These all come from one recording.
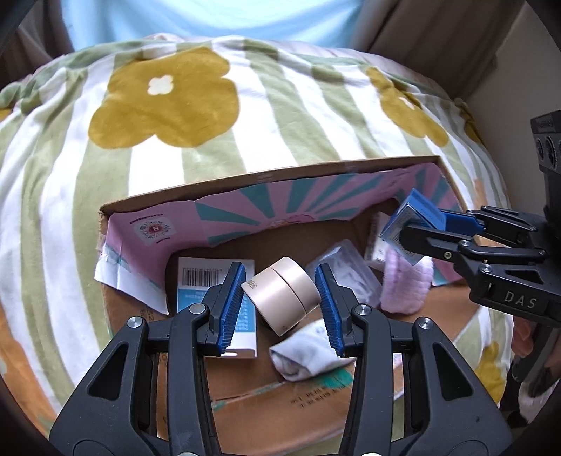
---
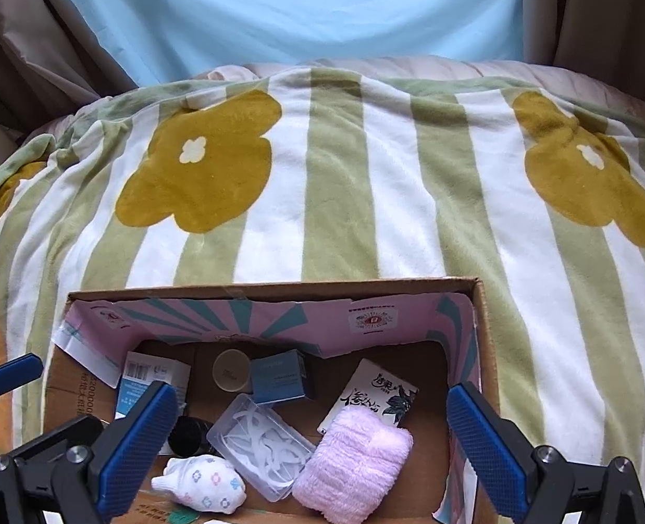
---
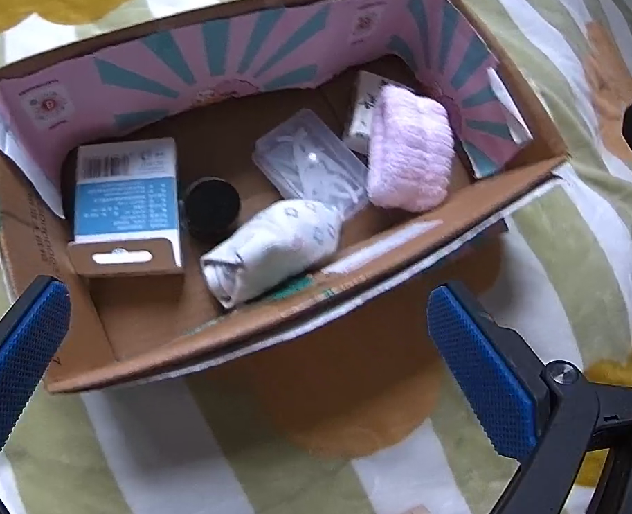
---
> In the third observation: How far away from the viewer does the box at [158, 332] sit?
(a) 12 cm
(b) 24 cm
(b)
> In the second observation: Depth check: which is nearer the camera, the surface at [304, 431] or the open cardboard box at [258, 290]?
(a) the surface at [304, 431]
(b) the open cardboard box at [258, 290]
(b)
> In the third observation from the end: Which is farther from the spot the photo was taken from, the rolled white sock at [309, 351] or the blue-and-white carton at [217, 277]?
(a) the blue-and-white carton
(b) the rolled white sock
(a)
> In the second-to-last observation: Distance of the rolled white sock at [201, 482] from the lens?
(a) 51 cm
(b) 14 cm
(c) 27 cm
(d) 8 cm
(b)
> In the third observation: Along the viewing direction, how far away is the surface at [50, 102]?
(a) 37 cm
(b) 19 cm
(b)
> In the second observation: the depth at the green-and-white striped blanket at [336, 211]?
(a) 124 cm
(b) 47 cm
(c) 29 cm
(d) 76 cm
(c)
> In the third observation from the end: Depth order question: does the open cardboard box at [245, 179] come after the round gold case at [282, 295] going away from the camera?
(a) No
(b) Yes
(b)
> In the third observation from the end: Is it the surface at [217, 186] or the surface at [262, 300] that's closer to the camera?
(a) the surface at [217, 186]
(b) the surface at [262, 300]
(b)
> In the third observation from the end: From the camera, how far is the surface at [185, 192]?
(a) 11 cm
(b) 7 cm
(a)
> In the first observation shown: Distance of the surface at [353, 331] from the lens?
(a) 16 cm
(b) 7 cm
(b)
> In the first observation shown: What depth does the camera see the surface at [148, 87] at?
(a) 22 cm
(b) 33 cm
(a)
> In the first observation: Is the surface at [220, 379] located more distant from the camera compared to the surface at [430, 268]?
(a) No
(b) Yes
(a)
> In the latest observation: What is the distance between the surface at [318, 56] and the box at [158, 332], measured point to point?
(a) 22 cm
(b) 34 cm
(a)
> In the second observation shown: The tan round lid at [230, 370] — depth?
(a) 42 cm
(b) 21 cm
(b)
